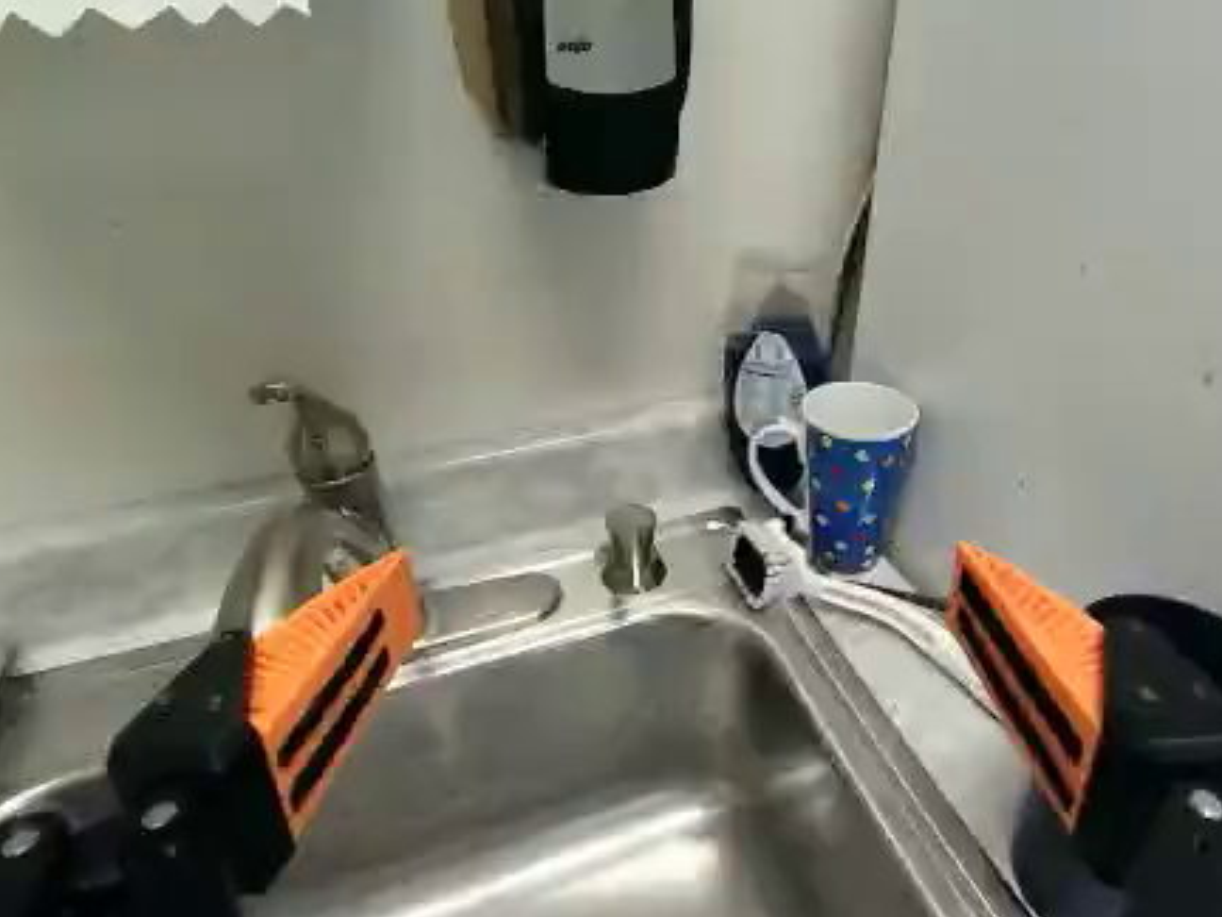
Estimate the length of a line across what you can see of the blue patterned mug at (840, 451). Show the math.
Actual size ≈ 12.0 cm
Edge pixels: (804, 400), (891, 522)
Size in pixels = √((891 − 804)² + (522 − 400)²) = 150 px
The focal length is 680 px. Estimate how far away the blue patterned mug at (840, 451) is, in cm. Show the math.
Distance from the camera = focal length × actual size / size in pixels = 680 × 12.0 / 150 = 54.4 cm
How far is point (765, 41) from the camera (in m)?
0.507
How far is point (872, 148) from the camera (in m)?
0.584
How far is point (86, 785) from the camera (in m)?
0.426
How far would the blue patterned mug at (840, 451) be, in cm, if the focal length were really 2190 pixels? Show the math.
Distance from the camera = focal length × actual size / size in pixels = 2190 × 12.0 / 150 = 175.2 cm
